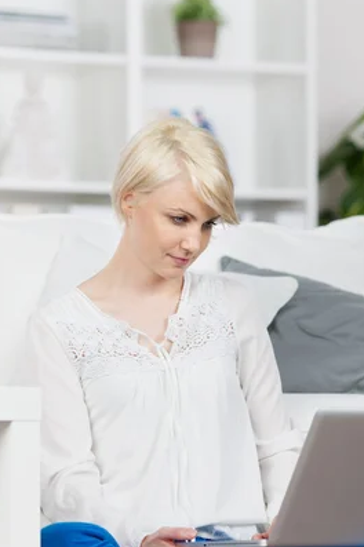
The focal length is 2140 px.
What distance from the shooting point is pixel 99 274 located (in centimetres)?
342

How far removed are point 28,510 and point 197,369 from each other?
54 centimetres

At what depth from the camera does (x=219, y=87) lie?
794 centimetres

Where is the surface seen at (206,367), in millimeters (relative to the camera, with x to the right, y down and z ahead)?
(37, 145, 3308)

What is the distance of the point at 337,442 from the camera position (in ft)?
9.11

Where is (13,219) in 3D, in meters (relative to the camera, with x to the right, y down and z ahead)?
(-0.35, -0.11, 4.49)

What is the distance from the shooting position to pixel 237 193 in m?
7.62

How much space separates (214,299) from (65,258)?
35.2 inches

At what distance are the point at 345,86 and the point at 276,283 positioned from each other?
12.9 feet

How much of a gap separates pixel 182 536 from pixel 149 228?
22.3 inches

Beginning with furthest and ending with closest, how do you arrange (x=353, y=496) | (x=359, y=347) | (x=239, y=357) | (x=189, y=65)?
(x=189, y=65), (x=359, y=347), (x=239, y=357), (x=353, y=496)

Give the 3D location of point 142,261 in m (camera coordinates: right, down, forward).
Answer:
(-0.06, -0.02, 3.35)

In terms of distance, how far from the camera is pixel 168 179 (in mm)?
3253

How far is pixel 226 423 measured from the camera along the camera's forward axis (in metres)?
3.27

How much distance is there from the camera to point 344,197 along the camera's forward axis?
7.97m

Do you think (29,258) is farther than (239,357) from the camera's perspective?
Yes

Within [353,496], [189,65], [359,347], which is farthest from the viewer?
[189,65]

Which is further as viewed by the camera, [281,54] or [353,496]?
[281,54]

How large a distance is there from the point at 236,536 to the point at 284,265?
1561mm

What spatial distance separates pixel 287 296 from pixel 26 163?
3.04m

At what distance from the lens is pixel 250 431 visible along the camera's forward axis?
3316mm

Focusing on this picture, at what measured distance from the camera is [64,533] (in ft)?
10.0

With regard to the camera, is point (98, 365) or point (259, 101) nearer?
point (98, 365)
